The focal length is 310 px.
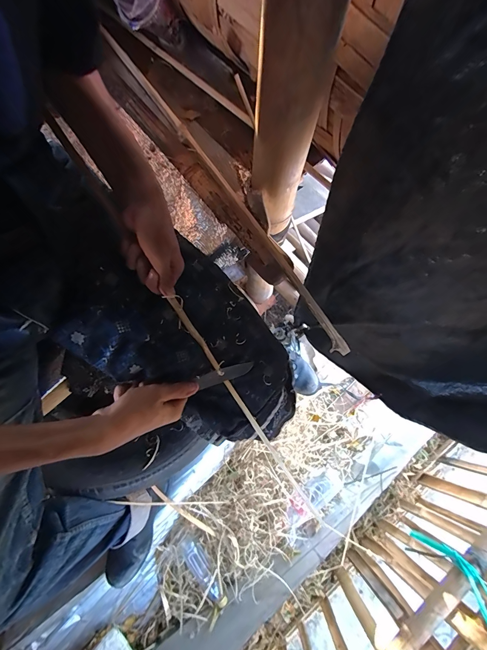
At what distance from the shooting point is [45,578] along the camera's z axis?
452mm

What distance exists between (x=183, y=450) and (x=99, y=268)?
1.423 ft

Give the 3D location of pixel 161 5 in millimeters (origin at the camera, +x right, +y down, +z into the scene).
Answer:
(-142, -554, 531)

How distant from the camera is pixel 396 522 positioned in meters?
0.965

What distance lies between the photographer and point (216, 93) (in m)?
0.601

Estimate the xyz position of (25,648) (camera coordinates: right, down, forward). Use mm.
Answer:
(-525, 780, 737)

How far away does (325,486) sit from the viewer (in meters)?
0.913

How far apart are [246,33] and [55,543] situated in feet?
2.745

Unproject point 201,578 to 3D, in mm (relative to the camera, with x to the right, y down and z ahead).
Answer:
(-115, 703, 847)

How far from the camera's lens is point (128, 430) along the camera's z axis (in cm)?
33.8

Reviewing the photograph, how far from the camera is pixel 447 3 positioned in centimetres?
27.8

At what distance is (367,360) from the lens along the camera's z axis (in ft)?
2.149

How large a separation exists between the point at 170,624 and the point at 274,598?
0.992 feet

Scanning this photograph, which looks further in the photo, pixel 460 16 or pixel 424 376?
pixel 424 376

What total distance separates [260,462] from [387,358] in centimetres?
50.4

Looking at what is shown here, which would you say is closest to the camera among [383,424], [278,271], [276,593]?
[278,271]

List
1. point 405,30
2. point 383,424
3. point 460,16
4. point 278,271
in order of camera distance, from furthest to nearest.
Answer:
point 383,424, point 278,271, point 405,30, point 460,16

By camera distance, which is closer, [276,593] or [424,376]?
[424,376]

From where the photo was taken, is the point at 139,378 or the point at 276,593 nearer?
the point at 139,378

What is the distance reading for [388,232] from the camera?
1.363ft

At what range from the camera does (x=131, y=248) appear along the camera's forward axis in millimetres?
368

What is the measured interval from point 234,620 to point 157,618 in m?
0.234

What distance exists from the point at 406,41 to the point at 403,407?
55.4 cm
